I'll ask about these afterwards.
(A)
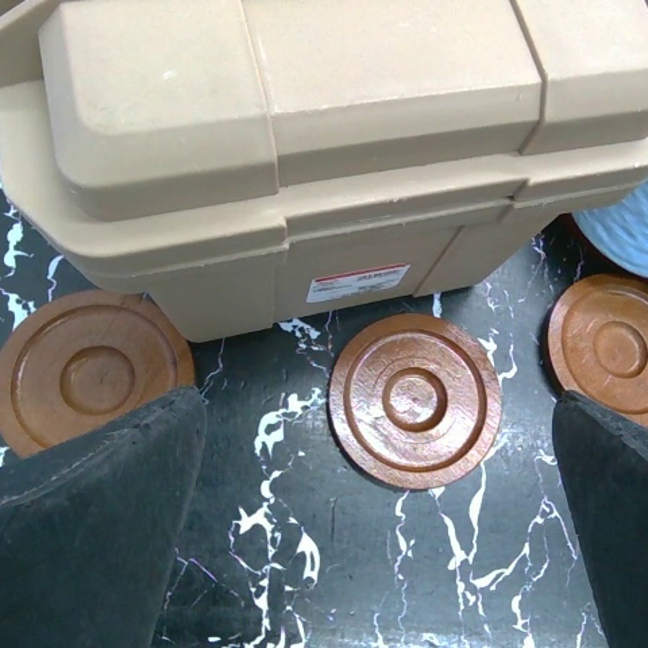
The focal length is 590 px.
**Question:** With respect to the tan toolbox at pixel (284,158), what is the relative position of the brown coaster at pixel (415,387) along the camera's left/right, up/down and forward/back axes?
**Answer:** Right: 4.9 cm, down: 8.8 cm and forward: 19.4 cm

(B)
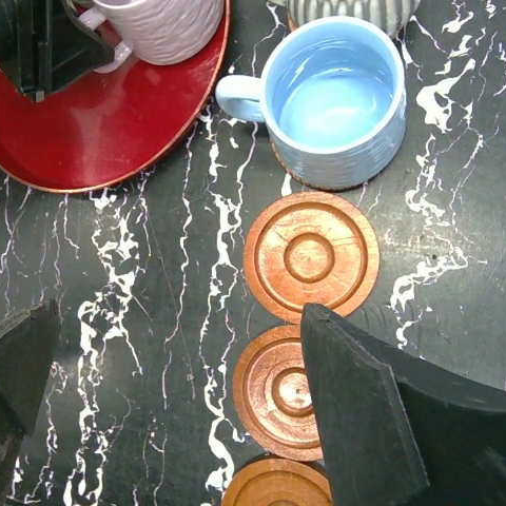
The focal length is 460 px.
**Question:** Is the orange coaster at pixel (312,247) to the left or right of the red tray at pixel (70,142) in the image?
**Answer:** Right

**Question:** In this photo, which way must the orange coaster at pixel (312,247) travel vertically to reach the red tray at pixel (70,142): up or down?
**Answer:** Up

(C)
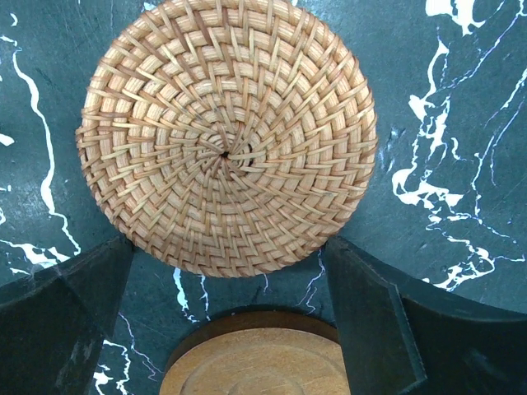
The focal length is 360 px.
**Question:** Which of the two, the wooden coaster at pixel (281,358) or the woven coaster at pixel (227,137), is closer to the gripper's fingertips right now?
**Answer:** The woven coaster

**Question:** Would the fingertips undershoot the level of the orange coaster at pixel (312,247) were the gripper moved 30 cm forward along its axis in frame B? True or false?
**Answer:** False

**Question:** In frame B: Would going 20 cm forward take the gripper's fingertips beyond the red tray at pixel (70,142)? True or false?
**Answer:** False

